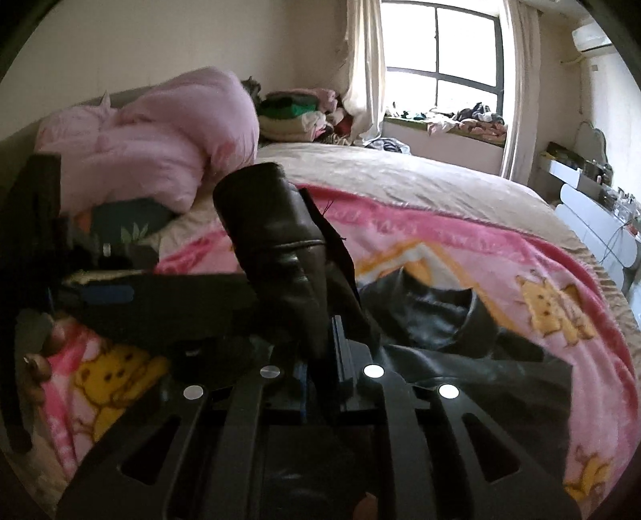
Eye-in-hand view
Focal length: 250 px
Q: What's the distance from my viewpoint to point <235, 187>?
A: About 101 mm from the camera.
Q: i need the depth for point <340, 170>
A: Looks like 1014 mm.
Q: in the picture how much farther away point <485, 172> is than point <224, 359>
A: By about 1798 mm.
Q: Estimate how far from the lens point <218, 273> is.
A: Roughly 366 mm from the viewpoint.
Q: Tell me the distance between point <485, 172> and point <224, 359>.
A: About 2811 mm.
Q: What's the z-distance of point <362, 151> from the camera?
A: 1450 mm, roughly.
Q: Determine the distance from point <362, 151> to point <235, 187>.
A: Somewhere around 1547 mm.
